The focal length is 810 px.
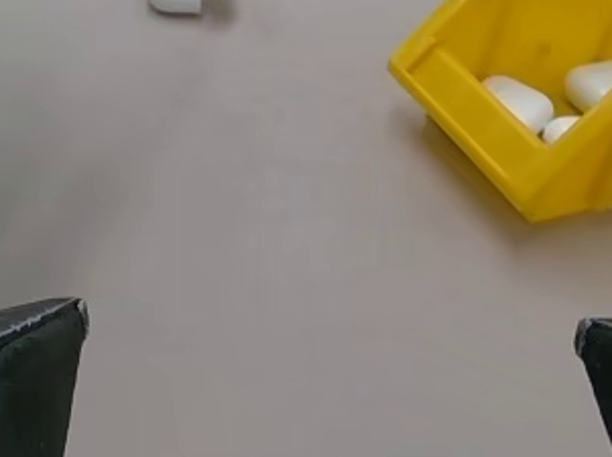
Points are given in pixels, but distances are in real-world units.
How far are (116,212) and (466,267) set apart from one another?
153mm

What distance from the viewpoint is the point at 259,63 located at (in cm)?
46.2

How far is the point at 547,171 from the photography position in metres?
0.36

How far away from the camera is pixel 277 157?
39.6cm

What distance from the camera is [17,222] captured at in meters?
0.34

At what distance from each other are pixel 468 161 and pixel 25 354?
0.36 meters

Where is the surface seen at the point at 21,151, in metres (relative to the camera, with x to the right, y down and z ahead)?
(-0.131, -0.035, 0.372)

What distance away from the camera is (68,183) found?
360mm

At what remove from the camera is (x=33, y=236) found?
331 mm

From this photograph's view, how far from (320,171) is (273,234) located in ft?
0.17

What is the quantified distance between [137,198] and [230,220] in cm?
4.3

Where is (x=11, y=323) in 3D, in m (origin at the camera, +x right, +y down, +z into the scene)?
(-0.030, 0.010, 0.081)

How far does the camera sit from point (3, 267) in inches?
12.37

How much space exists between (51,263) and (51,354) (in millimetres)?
246

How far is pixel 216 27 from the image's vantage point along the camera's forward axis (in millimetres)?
489

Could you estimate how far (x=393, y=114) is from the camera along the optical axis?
44.0 cm

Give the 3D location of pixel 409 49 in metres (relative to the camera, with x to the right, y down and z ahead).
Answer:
(0.053, -0.091, 0.423)
